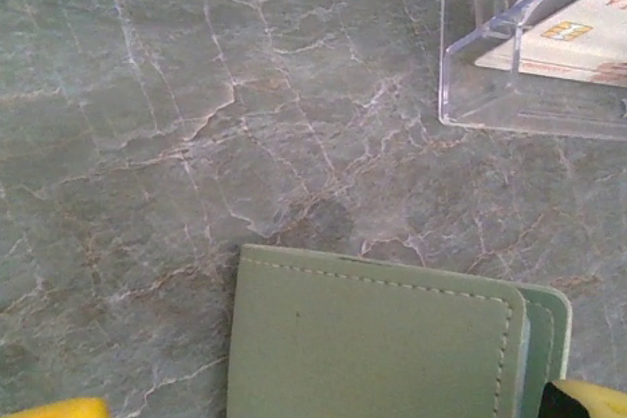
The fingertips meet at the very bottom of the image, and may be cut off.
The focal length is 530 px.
the sage-green card holder seen at (x=386, y=381) fingertip range = 2.1 cm
